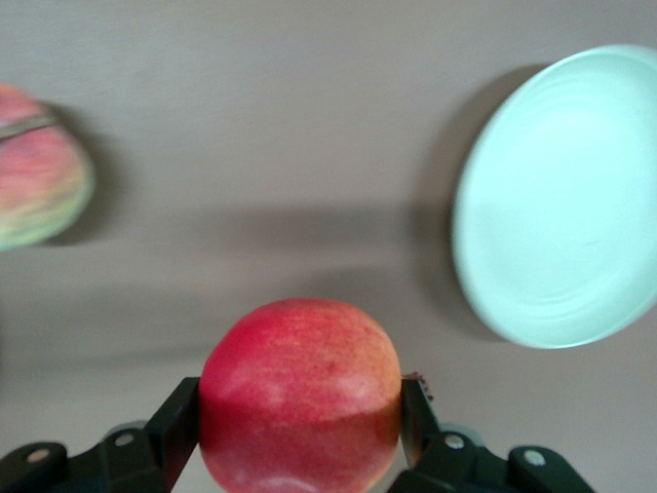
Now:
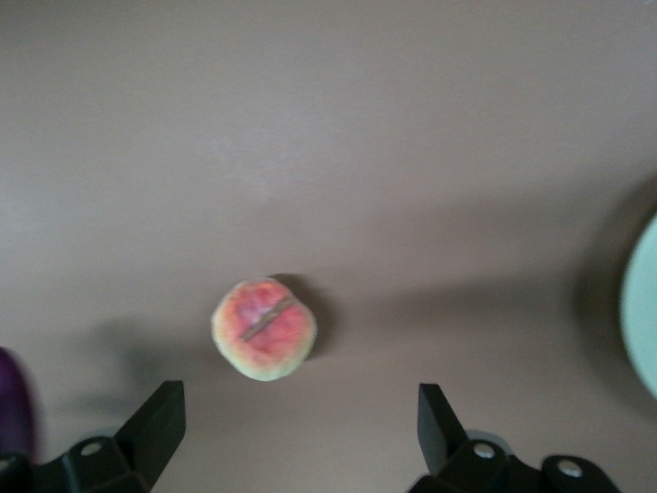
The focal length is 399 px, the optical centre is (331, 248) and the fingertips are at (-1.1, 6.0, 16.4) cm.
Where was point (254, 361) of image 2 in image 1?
out of view
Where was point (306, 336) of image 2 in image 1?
[71, 183]
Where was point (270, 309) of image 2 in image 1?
[5, 125]
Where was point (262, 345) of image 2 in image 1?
out of view
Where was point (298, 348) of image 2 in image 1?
[52, 196]
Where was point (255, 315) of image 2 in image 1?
out of view
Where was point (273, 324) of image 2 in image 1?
[7, 146]
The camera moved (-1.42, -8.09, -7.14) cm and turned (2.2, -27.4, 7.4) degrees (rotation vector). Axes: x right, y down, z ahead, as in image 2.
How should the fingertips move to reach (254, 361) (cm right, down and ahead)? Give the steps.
Match in image 1: out of view, so can't triangulate
Depth: about 29.1 cm
Right of the camera = (x - centre x) * depth / focal length = (254 - 331) * 29.1 / 399 = -5.6 cm
Down from the camera = (y - centre y) * depth / focal length = (361 - 248) * 29.1 / 399 = 8.2 cm
Offset = (right, down, depth) - fingertips = (-5.6, 8.2, 29.1) - (-1.1, 6.0, 16.4) = (-4.5, 2.2, 12.7) cm
Between the fingers? no
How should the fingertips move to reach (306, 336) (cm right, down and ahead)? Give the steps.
Match in image 1: (71, 183)
Lens distortion: small
Without the rotation = (71, 183) rotated by (-2.2, 27.4, -7.4) degrees = (287, 225)
Disparity in y = 225 - 336 = -111 px
Pixels from centre = 225 - 248 = -23 px
Depth = (focal length * move down - pixels from centre * move ahead) / disparity = (399 * (-8.09) - (-23) * (-7.14)) / (-111) = (-3227.91 - 164.22) / (-111) = -3392.13 / (-111) = 30.6 cm
Right of the camera = (x - centre x) * depth / focal length = (306 - 331) * 30.6 / 399 = -1.9 cm
Down from the camera = (y - centre y) * depth / focal length = (336 - 248) * 30.6 / 399 = 6.7 cm
Offset = (right, down, depth) - fingertips = (-1.9, 6.7, 30.6) - (-1.1, 6.0, 16.4) = (-0.8, 0.7, 14.2) cm
Between the fingers? no
